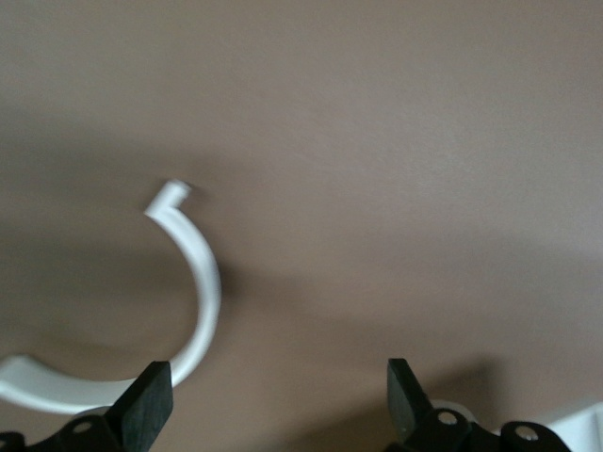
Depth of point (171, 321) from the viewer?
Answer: About 26cm from the camera.
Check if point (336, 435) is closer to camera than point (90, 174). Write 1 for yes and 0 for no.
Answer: 0
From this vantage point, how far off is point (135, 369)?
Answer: Somewhere near 27cm.
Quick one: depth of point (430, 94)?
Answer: Maybe 26cm.
